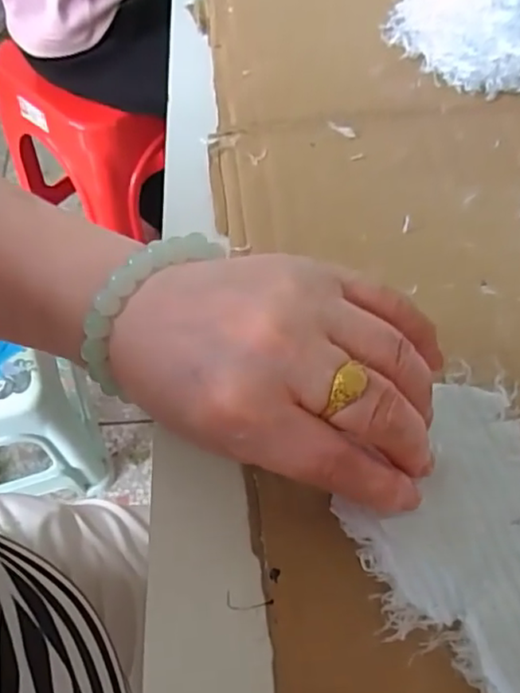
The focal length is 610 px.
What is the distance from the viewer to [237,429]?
18.6 cm

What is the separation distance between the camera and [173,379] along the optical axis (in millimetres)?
199

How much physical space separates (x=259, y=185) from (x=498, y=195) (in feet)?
0.413

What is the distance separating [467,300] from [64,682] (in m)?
0.258

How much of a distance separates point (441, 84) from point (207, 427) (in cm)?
29.1

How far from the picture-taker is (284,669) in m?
0.202

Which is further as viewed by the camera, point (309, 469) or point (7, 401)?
point (7, 401)

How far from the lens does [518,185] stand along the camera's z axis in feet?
1.110

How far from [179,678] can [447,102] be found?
389 mm

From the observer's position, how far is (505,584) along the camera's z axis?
21.3 cm

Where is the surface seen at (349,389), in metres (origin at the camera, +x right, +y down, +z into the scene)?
(0.027, 0.014, 0.184)

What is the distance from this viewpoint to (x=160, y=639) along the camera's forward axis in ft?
1.239

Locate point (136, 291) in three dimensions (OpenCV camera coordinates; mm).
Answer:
(-47, -19, 233)

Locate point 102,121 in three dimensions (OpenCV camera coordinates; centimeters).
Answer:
(-23.6, -32.5, 96.7)

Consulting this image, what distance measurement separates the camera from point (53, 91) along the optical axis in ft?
3.306

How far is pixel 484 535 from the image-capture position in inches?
8.74

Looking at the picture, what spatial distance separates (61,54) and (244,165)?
0.662 metres

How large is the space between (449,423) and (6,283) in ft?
0.616

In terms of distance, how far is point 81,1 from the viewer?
83.4 cm
